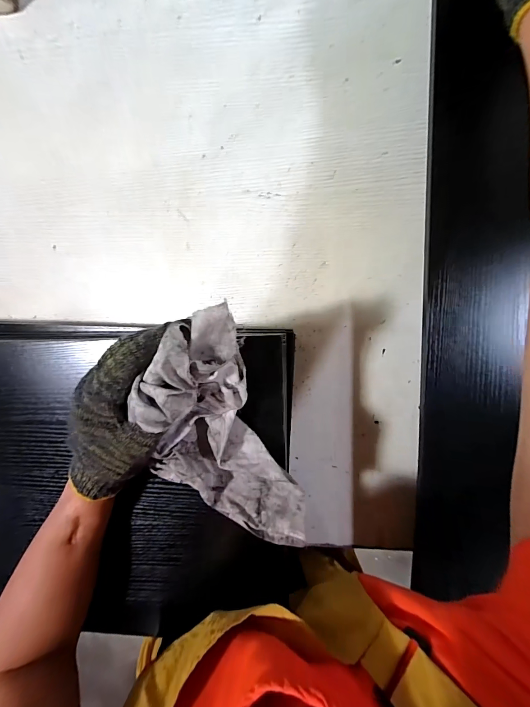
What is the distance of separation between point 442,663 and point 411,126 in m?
0.500

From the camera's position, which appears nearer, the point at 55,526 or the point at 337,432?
the point at 55,526

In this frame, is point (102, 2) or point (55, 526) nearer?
point (55, 526)

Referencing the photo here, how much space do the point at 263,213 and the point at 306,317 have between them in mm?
149

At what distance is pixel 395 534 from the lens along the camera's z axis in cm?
46.9

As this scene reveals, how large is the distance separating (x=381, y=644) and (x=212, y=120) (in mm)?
553

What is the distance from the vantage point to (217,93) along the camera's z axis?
410mm

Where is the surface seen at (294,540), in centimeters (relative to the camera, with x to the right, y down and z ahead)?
(2.8, 17.6, 29.8)

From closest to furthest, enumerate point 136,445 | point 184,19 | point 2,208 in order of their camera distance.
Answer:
point 136,445
point 184,19
point 2,208

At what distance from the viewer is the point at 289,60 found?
39.6 cm

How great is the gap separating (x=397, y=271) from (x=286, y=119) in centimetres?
24.0

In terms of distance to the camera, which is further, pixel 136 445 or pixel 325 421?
pixel 325 421

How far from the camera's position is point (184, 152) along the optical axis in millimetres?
423

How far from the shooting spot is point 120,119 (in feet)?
1.419

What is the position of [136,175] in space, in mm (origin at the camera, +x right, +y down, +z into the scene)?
(-176, -245, 435)

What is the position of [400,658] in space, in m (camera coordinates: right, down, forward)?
(0.079, 0.177, 0.184)

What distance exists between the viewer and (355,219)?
0.411 metres

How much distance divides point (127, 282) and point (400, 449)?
452 mm

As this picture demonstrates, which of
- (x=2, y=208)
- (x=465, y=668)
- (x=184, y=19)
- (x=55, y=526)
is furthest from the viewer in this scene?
(x=2, y=208)

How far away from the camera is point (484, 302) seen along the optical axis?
0.337 m

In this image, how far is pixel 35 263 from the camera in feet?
1.525

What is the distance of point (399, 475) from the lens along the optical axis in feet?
1.484

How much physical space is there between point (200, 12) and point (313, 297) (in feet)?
1.265
